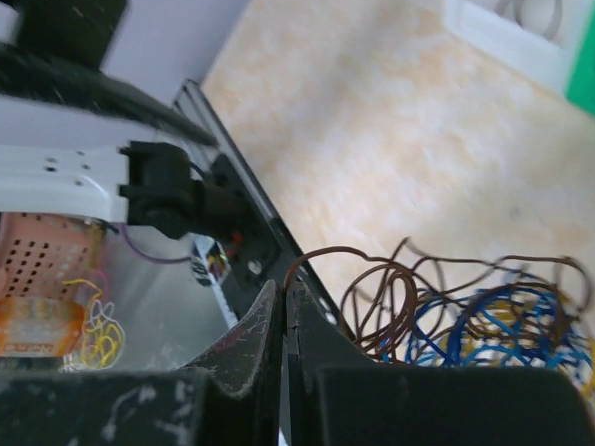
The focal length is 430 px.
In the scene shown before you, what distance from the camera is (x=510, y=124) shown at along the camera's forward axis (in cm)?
32.2

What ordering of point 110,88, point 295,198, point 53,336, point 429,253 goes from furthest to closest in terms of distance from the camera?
1. point 53,336
2. point 295,198
3. point 429,253
4. point 110,88

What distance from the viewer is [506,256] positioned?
0.998 feet

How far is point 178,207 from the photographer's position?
0.444 metres

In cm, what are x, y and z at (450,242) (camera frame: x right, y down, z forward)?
(12.0, 1.5, 33.7)

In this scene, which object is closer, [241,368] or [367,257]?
[241,368]

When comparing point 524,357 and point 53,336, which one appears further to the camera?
point 53,336

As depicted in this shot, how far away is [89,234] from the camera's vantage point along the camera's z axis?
0.820 metres

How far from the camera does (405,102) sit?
0.397m

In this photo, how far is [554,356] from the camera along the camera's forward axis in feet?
0.879

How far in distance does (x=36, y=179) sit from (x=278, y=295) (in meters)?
0.356

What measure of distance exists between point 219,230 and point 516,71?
1.101 feet

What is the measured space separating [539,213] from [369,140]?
0.567 ft

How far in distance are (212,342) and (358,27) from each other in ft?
1.297

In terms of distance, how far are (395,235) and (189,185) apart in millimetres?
222

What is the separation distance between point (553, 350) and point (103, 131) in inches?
27.83

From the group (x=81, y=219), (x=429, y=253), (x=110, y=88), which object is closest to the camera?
(x=110, y=88)

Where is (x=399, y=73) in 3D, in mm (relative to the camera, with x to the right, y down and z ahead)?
(96, -141, 409)

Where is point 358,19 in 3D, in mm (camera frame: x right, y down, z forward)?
(65, -217, 462)

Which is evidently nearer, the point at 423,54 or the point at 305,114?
the point at 423,54

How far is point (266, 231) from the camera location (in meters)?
0.489

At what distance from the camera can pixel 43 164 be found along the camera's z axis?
398 millimetres

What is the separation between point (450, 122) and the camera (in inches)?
14.11
